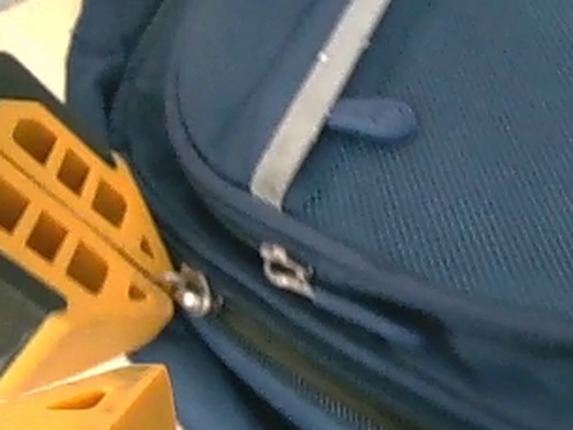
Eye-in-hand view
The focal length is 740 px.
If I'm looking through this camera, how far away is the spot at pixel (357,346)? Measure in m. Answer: 0.179 m.
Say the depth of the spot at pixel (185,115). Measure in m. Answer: 0.204 m.
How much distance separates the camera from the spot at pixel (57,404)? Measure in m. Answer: 0.086 m.
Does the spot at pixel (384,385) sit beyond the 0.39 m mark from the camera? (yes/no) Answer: No.
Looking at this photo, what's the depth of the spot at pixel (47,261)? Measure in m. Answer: 0.164 m.
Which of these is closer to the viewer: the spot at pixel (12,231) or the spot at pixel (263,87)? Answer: The spot at pixel (12,231).
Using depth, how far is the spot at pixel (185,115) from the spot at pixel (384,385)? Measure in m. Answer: 0.088 m.
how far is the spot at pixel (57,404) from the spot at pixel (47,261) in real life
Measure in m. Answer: 0.083 m.
